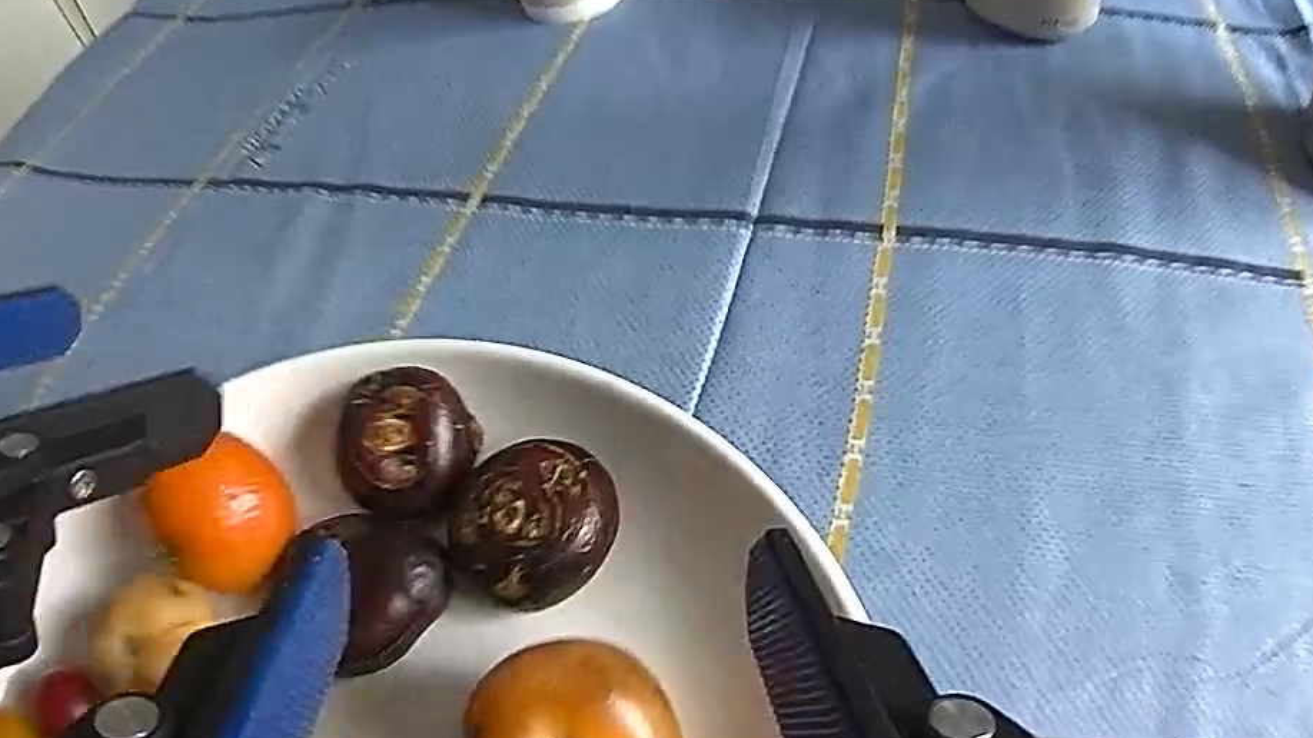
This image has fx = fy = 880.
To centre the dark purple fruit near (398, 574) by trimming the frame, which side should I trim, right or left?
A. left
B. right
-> B. right
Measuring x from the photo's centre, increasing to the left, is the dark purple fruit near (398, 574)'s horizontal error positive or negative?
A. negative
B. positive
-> B. positive
